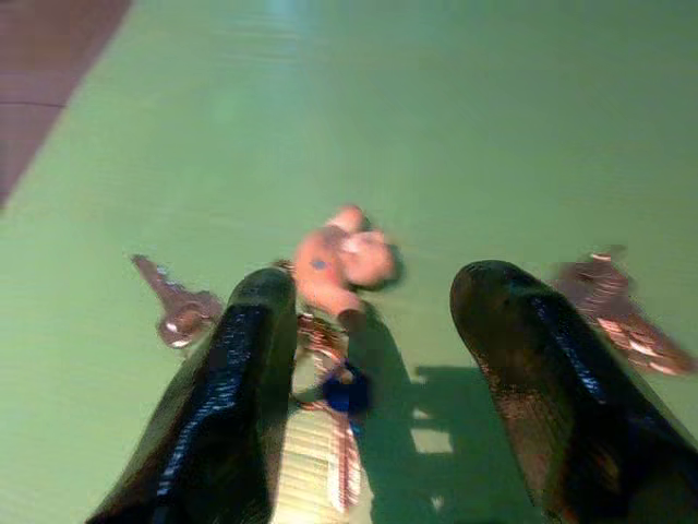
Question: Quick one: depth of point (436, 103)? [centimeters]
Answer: 21.0 cm

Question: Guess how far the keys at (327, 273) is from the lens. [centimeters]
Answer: 15.8 cm

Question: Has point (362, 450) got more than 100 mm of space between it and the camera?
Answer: yes

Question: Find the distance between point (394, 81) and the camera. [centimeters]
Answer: 22.1 cm

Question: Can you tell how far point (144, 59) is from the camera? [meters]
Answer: 0.254 m

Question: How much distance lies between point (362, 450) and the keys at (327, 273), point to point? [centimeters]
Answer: 5.9 cm

